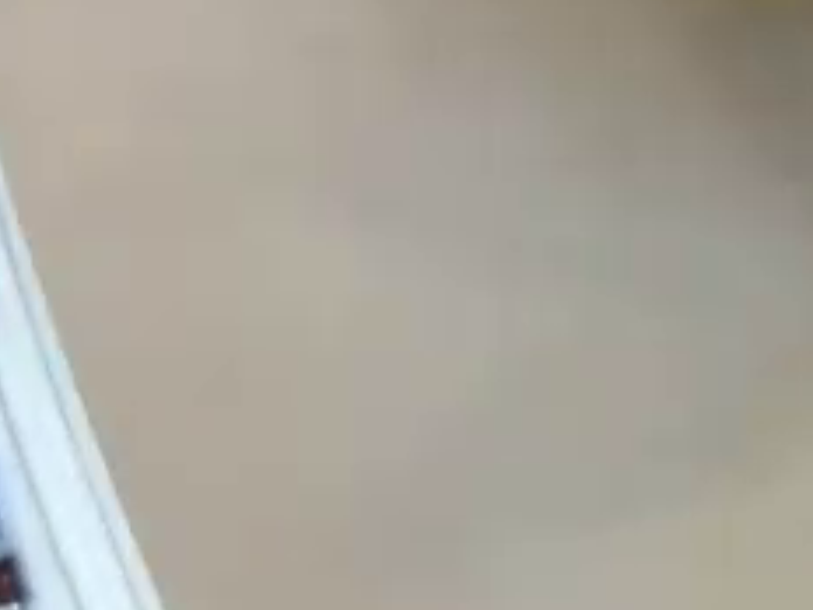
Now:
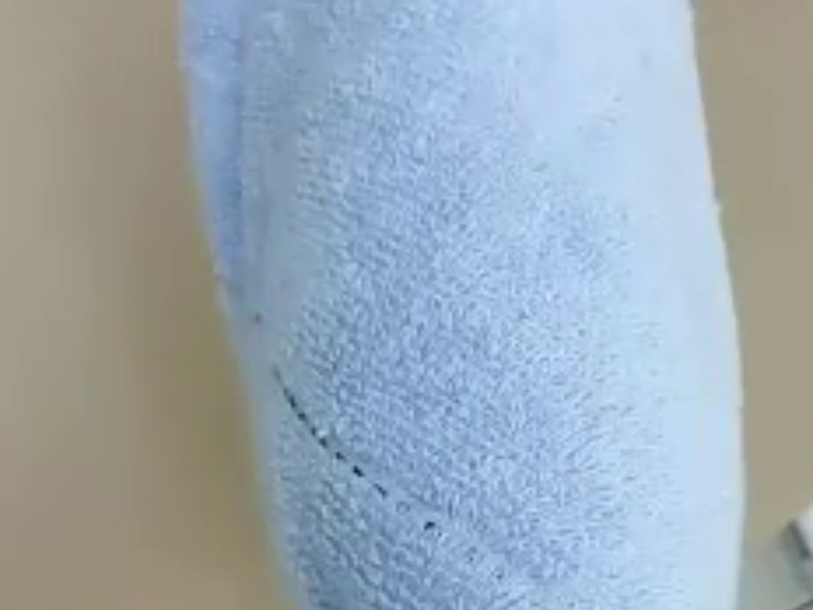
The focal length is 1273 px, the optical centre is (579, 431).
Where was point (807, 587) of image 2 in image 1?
out of view
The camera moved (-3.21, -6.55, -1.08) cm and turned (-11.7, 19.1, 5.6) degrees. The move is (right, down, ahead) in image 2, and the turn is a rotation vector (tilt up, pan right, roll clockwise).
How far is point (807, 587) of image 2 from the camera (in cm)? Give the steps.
In image 1: out of view, so can't triangulate
Estimated depth ≈ 169.5 cm
